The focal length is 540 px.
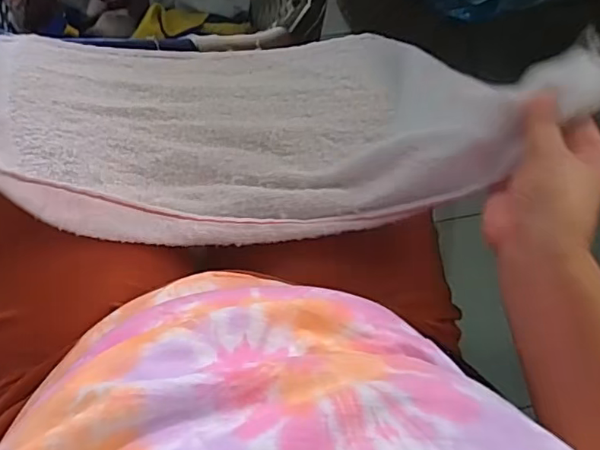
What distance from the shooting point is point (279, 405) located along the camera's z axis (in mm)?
245

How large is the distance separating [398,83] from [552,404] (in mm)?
320

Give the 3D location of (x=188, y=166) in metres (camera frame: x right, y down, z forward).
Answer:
(-0.106, -0.055, 0.498)

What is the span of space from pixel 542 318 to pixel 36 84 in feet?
1.495

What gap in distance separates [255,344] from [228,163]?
25.7cm

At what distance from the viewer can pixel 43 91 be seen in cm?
47.0

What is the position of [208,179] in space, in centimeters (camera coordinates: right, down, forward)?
(-8.8, -4.3, 50.3)

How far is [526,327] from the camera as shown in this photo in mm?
401

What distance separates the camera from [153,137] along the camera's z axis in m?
0.498

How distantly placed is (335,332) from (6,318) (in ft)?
0.874

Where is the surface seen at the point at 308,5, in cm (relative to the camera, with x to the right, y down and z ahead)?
(0.6, -25.4, 64.3)

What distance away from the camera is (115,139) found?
0.479m

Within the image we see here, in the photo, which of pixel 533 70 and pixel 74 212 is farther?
pixel 533 70

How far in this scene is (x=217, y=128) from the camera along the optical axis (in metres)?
0.518

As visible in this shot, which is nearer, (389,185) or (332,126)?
(389,185)

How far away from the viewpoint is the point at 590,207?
38.2cm

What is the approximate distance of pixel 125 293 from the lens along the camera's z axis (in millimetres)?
422

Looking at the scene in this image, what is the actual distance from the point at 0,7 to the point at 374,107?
0.577 metres

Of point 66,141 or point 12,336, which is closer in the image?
point 12,336

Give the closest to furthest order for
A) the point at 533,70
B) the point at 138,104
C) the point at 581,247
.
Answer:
the point at 581,247, the point at 533,70, the point at 138,104

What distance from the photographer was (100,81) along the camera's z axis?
0.507 meters

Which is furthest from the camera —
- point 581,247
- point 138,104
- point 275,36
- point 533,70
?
point 275,36

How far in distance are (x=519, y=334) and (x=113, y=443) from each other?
0.994 ft
